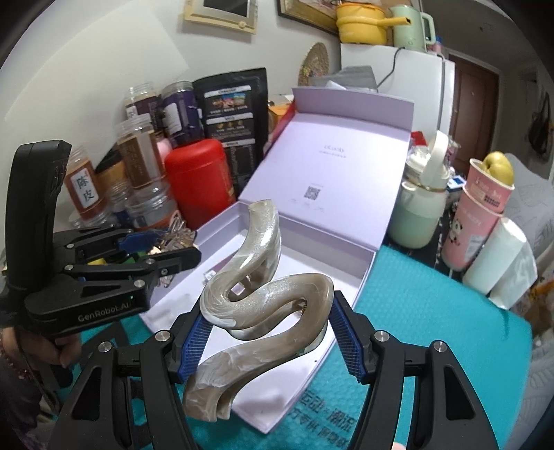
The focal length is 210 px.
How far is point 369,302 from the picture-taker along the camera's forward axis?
0.239 metres

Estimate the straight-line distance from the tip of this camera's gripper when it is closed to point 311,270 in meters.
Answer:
0.166

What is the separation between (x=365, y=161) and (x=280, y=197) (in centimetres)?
13.6

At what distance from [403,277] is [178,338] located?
28.7 cm

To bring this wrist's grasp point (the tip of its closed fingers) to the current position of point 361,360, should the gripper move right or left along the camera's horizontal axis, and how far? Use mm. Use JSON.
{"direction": "right", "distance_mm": 31}

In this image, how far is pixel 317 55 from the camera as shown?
0.447 metres

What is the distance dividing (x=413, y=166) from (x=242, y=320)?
29.8 centimetres

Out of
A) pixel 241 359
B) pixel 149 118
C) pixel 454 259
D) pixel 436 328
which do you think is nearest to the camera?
pixel 241 359

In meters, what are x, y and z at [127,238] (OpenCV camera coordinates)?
(-0.127, 0.002, 0.155)

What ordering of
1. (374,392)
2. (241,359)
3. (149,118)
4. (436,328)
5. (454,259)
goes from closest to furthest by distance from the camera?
1. (374,392)
2. (241,359)
3. (436,328)
4. (149,118)
5. (454,259)

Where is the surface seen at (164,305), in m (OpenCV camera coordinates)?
(-0.148, 0.094, 0.255)

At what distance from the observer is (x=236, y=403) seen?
163 millimetres

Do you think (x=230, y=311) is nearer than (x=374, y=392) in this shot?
No

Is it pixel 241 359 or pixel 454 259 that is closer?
pixel 241 359

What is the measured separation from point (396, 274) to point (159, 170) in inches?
14.61

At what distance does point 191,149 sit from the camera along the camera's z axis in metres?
0.283

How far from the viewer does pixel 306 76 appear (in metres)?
0.463

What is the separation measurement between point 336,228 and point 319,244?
0.035 meters

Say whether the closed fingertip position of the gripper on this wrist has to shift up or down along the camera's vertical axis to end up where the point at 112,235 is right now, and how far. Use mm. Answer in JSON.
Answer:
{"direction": "up", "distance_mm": 37}

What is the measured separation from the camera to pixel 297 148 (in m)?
0.329

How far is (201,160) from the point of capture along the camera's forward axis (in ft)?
0.918

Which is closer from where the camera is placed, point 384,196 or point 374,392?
point 374,392

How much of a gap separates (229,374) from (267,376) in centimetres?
14.1

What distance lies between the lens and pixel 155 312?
0.803ft

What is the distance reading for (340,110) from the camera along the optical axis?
0.319m

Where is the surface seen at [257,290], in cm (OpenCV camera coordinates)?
(-0.7, 2.5, 9.4)

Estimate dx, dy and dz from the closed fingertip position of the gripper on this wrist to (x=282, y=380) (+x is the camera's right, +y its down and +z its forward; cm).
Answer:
(0.9, 11.0, 5.1)
